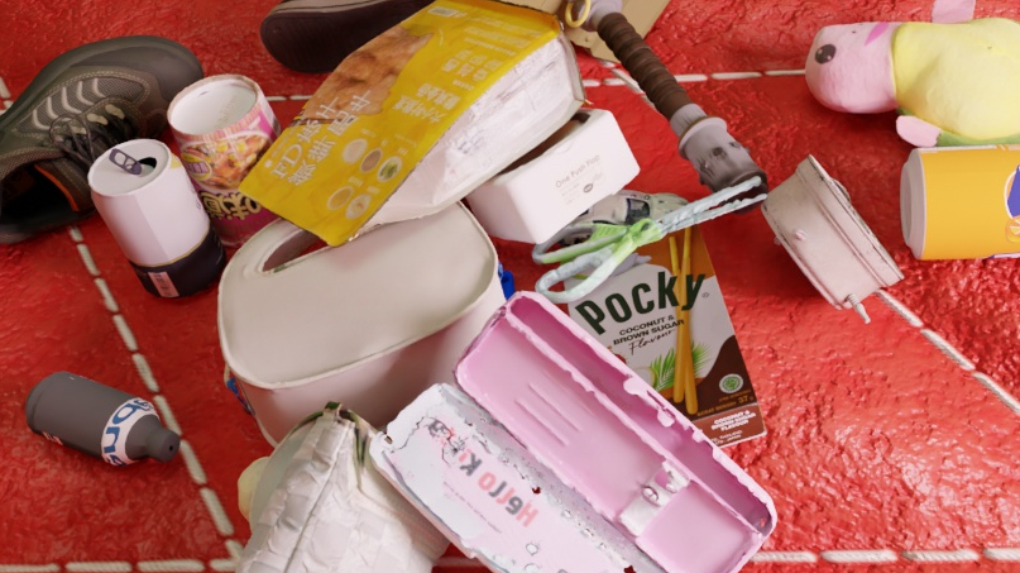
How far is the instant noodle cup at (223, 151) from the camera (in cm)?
89.6
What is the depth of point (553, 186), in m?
0.814
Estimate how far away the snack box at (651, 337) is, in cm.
76.5
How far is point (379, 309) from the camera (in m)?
0.747
